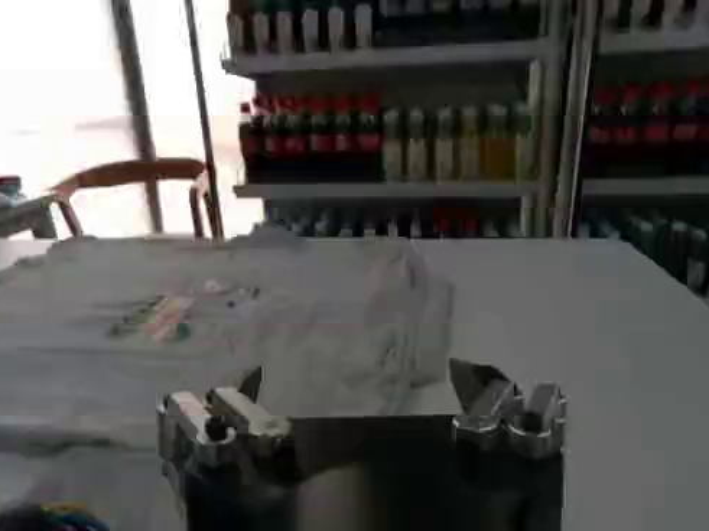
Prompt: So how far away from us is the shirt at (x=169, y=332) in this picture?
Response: 45.5 centimetres

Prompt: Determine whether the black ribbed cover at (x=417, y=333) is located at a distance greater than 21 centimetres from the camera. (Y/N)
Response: No black ribbed cover in view

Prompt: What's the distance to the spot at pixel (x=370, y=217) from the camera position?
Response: 158.8 centimetres

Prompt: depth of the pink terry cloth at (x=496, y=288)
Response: Not visible

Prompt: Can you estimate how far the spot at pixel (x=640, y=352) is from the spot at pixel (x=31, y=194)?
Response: 131.6 centimetres

